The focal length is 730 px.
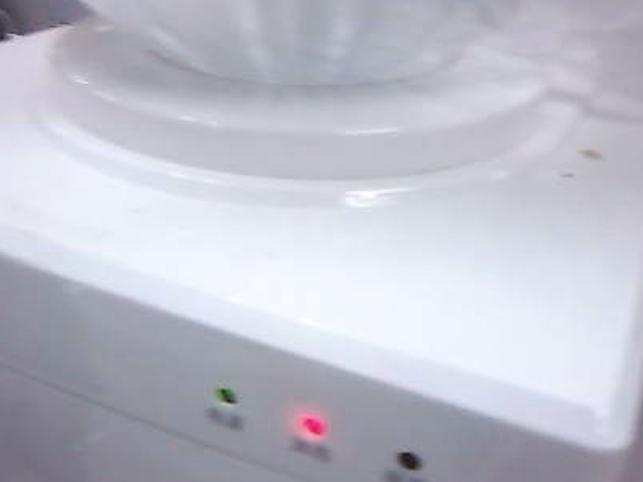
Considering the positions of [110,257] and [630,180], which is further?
[630,180]

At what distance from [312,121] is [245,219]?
0.040m

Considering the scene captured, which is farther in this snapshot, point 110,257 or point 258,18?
point 258,18

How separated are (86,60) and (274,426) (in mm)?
160

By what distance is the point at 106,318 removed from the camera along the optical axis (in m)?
0.186

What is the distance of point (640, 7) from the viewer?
271 mm

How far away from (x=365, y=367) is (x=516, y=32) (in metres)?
0.132

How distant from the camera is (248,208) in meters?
0.217

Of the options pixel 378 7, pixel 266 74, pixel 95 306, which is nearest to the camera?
pixel 95 306

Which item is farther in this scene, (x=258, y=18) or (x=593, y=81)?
(x=593, y=81)

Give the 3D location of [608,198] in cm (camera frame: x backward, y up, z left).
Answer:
(-23.2, 1.3, -8.9)

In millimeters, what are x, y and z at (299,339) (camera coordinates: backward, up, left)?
(-167, -23, 5)

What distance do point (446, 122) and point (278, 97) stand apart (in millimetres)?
54

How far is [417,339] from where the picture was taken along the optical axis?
0.166 m

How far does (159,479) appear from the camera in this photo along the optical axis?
0.205 meters

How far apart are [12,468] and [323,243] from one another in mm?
134

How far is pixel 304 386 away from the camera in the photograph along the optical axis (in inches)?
6.59

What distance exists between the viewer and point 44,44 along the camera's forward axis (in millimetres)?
347

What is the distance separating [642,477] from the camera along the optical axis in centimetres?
48.2

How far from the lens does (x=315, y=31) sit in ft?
0.709

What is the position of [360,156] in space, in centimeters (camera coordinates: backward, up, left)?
(-22.9, 2.6, -1.2)

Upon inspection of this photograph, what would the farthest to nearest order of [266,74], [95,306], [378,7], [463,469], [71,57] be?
[71,57] > [266,74] > [378,7] > [95,306] > [463,469]

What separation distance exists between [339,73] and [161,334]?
0.105 m
